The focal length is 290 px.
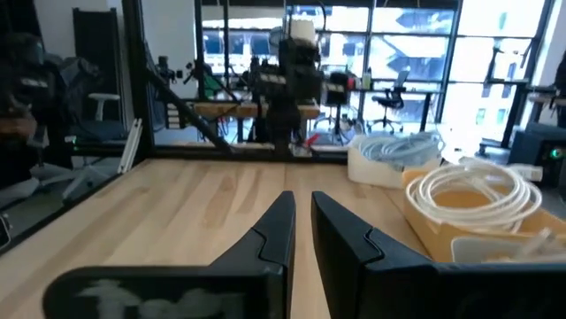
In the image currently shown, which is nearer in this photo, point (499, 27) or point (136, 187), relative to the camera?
point (136, 187)

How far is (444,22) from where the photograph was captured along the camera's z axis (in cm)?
404.7

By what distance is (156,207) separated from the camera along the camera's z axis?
511 millimetres

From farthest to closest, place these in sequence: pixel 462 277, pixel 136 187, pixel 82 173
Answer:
pixel 82 173
pixel 136 187
pixel 462 277

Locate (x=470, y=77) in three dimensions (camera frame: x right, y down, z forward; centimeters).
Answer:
(273.8, -119.0, 411.9)

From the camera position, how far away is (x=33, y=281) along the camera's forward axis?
336mm

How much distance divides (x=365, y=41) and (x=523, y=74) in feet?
7.140

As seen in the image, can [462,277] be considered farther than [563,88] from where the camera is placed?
No

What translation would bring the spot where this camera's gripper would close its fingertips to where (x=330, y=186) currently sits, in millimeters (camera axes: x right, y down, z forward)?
(94, 39, 515)

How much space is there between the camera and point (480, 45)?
157.61 inches

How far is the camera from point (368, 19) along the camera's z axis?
4140mm

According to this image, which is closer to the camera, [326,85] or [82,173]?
[326,85]

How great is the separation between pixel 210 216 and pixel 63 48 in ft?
13.704

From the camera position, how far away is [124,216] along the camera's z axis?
48.2cm

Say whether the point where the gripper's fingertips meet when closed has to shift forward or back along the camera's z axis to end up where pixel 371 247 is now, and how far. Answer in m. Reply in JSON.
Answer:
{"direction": "back", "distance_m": 0.043}

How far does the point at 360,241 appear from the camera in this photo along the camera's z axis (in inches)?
2.77

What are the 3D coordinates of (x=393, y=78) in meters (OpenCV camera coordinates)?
(1.669, -1.211, 4.265)

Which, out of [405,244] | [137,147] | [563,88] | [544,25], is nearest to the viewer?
[405,244]

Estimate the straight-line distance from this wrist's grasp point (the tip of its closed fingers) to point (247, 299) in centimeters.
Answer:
7.5

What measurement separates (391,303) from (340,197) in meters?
0.535

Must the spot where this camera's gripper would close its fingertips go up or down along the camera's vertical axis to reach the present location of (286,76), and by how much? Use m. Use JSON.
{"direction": "up", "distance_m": 0.181}

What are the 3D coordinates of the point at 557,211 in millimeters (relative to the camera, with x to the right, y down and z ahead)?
(2477, 463, 2554)

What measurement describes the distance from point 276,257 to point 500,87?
509.0 centimetres

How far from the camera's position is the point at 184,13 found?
2543 millimetres

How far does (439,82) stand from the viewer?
4237mm

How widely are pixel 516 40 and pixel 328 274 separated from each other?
517.8 cm

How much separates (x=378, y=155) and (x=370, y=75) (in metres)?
3.855
